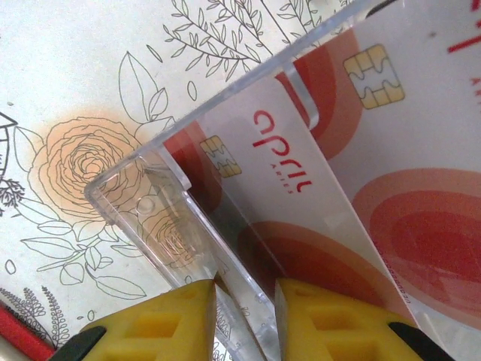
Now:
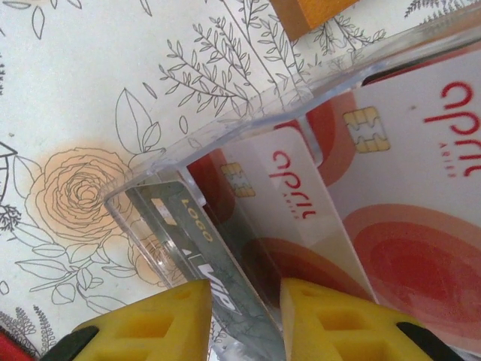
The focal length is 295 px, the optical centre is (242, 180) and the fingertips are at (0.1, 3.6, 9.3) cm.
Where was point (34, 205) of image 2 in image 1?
[37, 179]
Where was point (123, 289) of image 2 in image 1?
[134, 270]
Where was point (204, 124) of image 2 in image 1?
[214, 90]
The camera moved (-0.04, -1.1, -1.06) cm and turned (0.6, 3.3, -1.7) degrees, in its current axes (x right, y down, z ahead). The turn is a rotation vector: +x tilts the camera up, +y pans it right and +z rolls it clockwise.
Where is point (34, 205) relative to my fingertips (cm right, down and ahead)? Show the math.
Same point in image 1: (37, 179)
Lens distortion: small
With the camera's turn undone = (37, 179) rotated by (-0.6, -3.3, 1.7) degrees = (11, 176)
Parallax in y = 176 − 205 = -29 px
Pixels from centre = 176 − 180 = -4 px
Depth = (focal length × move down − pixels from centre × move ahead) / parallax = (295 × (-1.1) − (-4) × (-1.06)) / (-29) = (-324.5 − 4.24) / (-29) = -328.74 / (-29) = 11.3 cm
Right of the camera = (x − centre x) × depth / focal length = (34 − 242) × 11.3 / 295 = -8.0 cm
Down from the camera = (y − centre y) × depth / focal length = (205 − 180) × 11.3 / 295 = 1.0 cm
Offset = (right, down, depth) − fingertips = (-8.0, 1.0, 11.3) − (0.1, 3.6, 9.3) = (-8.1, -2.6, 2.0) cm
Between the fingers? no
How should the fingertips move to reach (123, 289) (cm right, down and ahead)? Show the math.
Same point in image 1: (134, 270)
Lens distortion: small
With the camera's turn undone = (134, 270) rotated by (-0.6, -3.3, 1.7) degrees = (111, 272)
Parallax in y = 272 − 289 = -17 px
Pixels from centre = 272 − 180 = 92 px
Depth = (focal length × move down − pixels from centre × move ahead) / parallax = (295 × (-1.1) − 92 × (-1.06)) / (-17) = (-324.5 − (-97.52)) / (-17) = -226.98 / (-17) = 13.4 cm
Right of the camera = (x − centre x) × depth / focal length = (123 − 242) × 13.4 / 295 = -5.4 cm
Down from the camera = (y − centre y) × depth / focal length = (289 − 180) × 13.4 / 295 = 5.0 cm
Offset = (right, down, depth) − fingertips = (-5.4, 5.0, 13.4) − (0.1, 3.6, 9.3) = (-5.5, 1.4, 4.1) cm
Between the fingers? no
